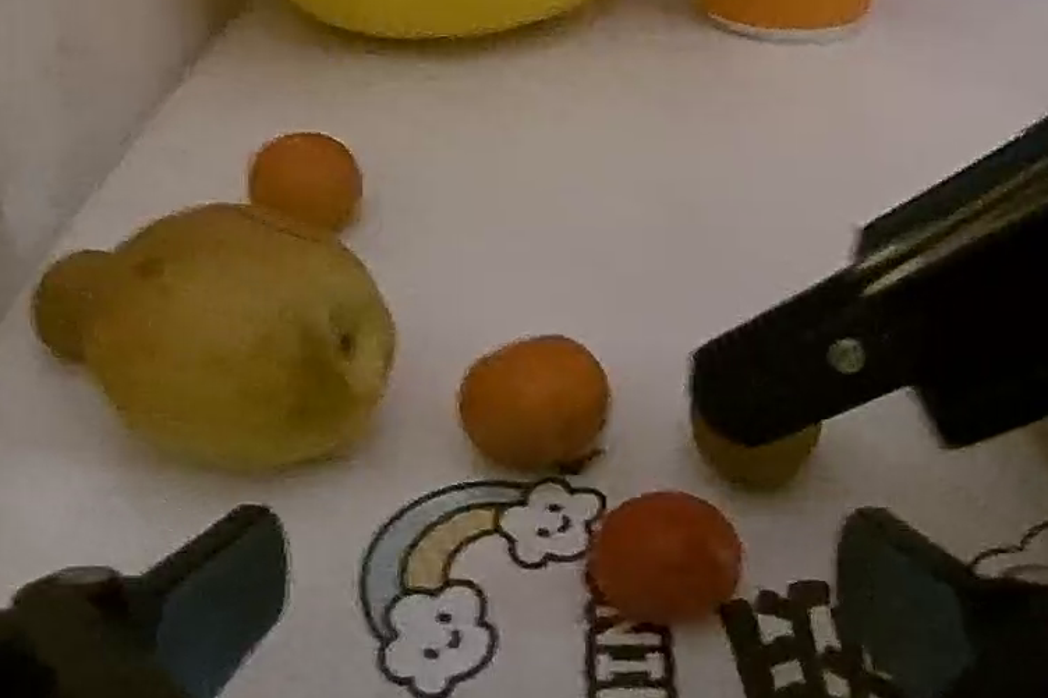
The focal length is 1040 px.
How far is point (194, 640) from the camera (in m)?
0.104
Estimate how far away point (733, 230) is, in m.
0.283
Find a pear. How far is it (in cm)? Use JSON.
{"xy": [239, 339], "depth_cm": 18.0}
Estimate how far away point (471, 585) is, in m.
0.182
